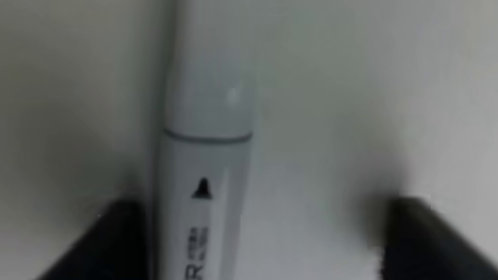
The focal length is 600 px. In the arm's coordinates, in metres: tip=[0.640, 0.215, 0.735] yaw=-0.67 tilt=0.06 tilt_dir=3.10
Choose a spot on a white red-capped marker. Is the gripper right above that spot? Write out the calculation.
White red-capped marker: pixel (212, 83)
Spot straight below the gripper: (261, 222)
Error right in the picture ≈ -0.008 m
Error up in the picture ≈ 0.039 m
Picture right, in the arm's axes = (cos(yaw), sin(yaw)) = (cos(-0.67), sin(-0.67)) = (0.784, -0.621)
Picture up, in the arm's axes = (-sin(yaw), cos(yaw)) = (0.621, 0.784)
Move = error right × picture right + error up × picture up = -0.008 × (0.784, -0.621) + 0.039 × (0.621, 0.784) = (0.018, 0.036) m
Goal = tip + move = (0.640, 0.215) + (0.018, 0.036) = (0.658, 0.251) m
Distance to move = √(0.018² + 0.036²) = 0.040 m
Lined up (within 0.02 m)? 0.040 ≥ 0.02, so no
